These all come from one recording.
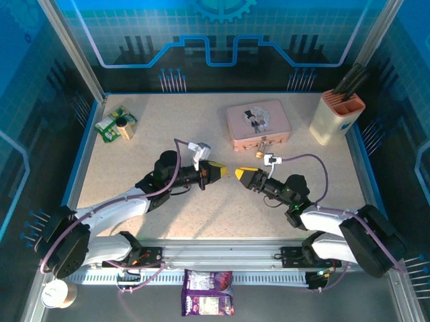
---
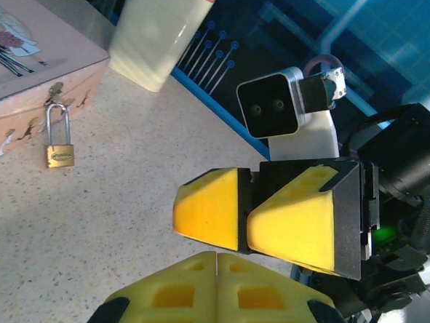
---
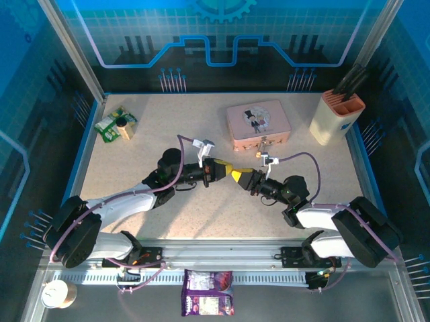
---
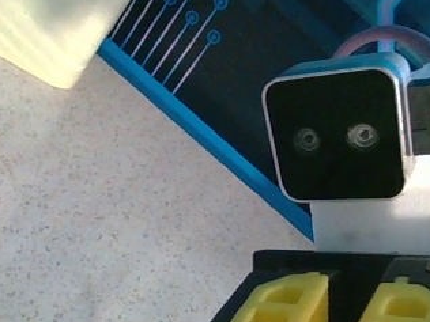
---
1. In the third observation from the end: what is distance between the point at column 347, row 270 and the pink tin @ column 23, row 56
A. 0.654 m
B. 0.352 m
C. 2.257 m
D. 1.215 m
B. 0.352 m
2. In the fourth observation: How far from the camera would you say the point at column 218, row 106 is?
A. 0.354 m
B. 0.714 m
B. 0.714 m
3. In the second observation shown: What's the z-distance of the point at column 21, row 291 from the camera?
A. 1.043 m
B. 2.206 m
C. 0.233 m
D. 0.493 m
C. 0.233 m
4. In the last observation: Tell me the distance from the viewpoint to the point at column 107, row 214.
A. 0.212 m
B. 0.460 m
B. 0.460 m
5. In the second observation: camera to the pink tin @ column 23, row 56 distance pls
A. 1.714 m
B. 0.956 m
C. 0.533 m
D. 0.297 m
D. 0.297 m
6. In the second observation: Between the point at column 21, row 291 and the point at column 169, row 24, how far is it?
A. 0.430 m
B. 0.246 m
A. 0.430 m
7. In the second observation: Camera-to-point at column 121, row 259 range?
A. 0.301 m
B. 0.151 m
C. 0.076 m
A. 0.301 m
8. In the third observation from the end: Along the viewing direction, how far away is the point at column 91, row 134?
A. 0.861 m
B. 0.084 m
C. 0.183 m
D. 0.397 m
D. 0.397 m
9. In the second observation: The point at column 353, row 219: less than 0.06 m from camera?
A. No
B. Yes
A. No
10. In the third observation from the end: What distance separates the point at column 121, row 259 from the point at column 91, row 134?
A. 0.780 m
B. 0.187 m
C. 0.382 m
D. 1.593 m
B. 0.187 m
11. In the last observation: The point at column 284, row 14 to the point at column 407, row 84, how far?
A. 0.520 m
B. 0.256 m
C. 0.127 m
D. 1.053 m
A. 0.520 m
